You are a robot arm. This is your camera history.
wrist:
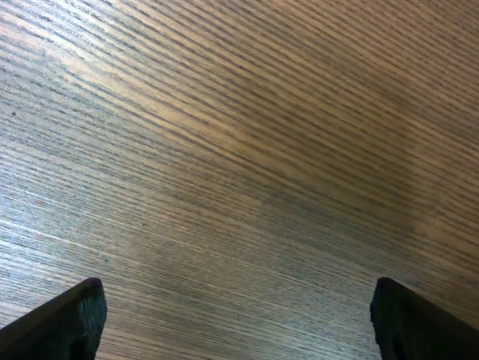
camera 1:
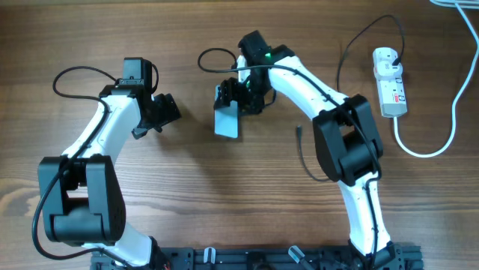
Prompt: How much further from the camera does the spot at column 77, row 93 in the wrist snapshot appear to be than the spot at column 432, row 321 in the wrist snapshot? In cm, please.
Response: 4.9

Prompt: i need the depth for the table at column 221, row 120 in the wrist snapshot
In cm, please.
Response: 12.5

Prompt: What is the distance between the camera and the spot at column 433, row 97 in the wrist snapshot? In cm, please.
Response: 13.1

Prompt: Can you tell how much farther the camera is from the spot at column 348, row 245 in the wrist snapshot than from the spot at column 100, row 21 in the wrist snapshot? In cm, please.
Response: 3.1

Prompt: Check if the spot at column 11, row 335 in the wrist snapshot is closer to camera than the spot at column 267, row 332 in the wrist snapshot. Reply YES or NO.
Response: YES

